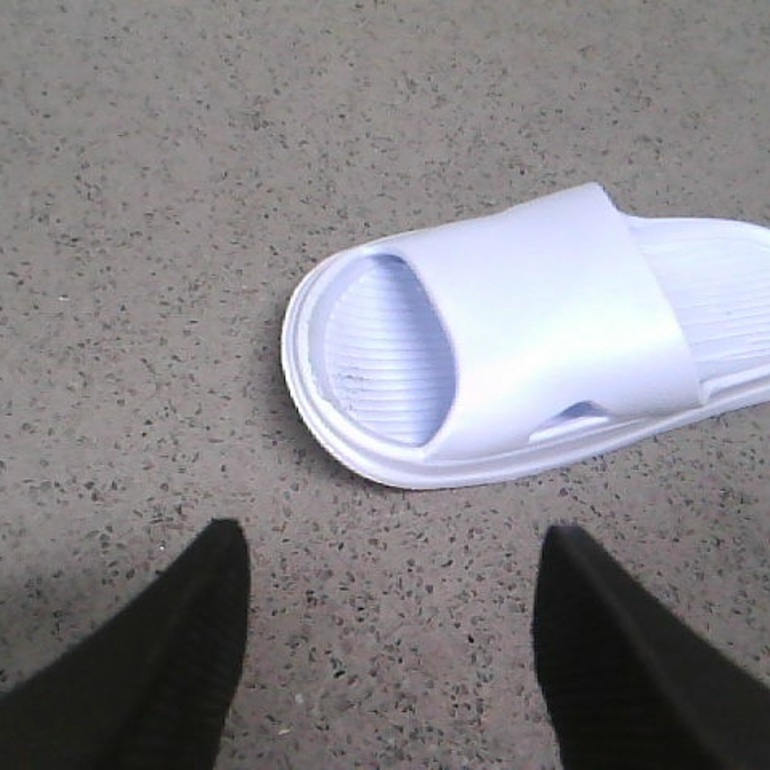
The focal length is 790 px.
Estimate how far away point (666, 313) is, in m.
0.254
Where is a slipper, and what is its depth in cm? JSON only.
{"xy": [539, 336], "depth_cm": 24.6}
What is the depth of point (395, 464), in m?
0.240
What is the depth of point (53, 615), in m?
0.217
